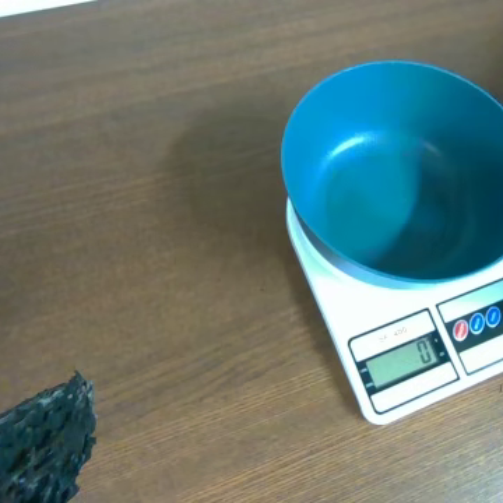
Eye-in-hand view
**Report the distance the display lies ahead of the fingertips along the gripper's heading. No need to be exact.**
189 mm

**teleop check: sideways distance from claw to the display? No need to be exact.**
Right: 70 mm

